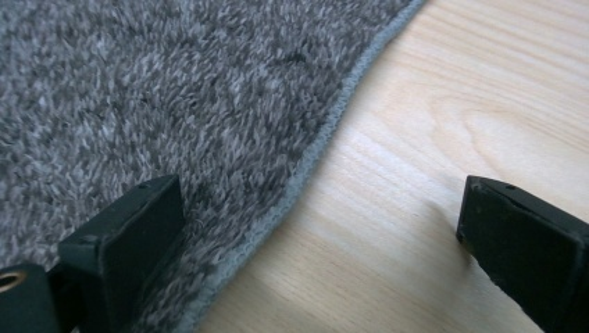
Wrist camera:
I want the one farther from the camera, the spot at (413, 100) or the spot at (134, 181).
The spot at (413, 100) is deeper.
